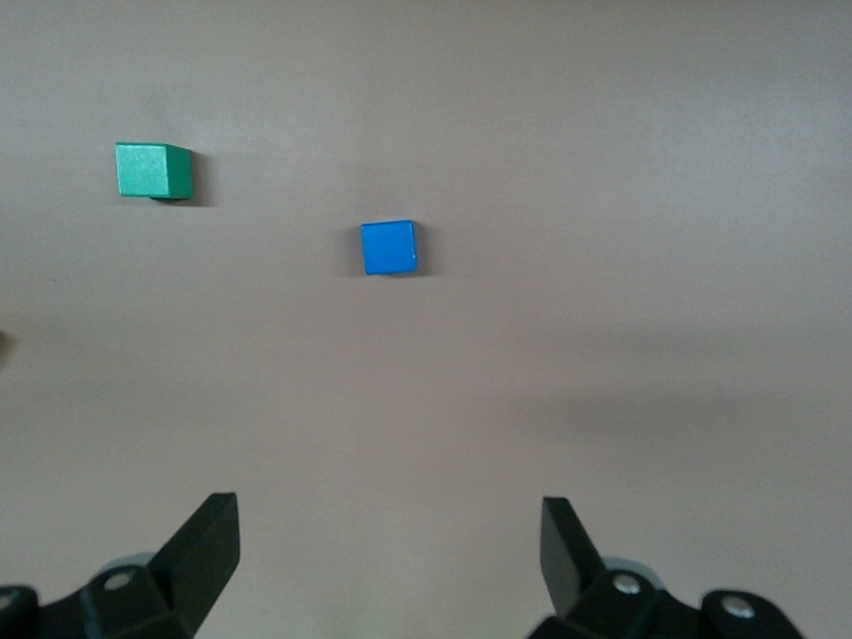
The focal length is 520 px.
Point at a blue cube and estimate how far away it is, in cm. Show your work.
Location: (389, 248)
Edge pixels: (387, 221), (392, 273)
Apparent size = sqrt((392 - 387)^2 + (273 - 221)^2) = 52 px
True size ≈ 5.0 cm
Distance from the camera = focal length * true size / apparent size = 520 * 5.0 / 52 = 50.0 cm
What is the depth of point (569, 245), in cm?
54.8
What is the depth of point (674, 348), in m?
0.569
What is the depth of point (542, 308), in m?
0.561
